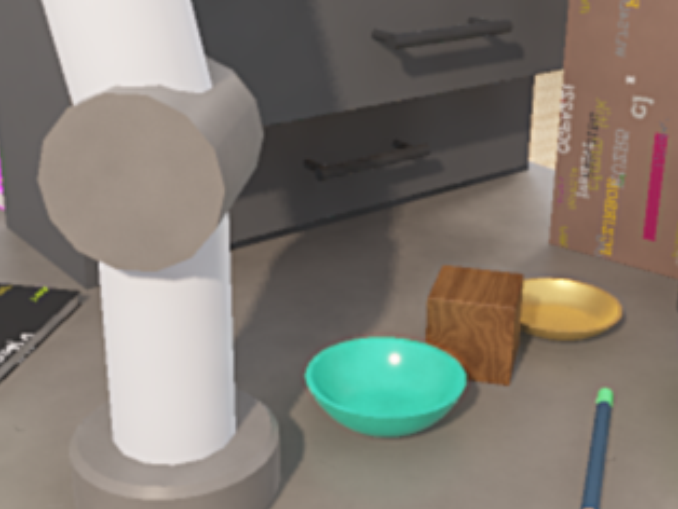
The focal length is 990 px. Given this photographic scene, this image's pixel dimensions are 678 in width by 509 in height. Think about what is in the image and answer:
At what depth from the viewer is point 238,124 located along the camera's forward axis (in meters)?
0.445

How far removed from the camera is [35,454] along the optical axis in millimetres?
550

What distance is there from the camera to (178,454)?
0.480 meters

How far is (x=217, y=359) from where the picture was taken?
474 millimetres

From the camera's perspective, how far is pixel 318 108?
704 millimetres

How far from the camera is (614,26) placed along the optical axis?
2.426 ft

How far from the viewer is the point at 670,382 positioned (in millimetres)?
623

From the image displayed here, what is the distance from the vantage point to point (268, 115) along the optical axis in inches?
26.73

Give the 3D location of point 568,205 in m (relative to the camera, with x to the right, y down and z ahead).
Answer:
(0.189, -0.040, 0.811)

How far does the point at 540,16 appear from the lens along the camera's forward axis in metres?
0.818

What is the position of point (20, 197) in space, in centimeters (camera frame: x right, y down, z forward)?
(-26.1, -4.7, 81.7)

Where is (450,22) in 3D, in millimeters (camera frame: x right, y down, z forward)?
(86, -179, 757)
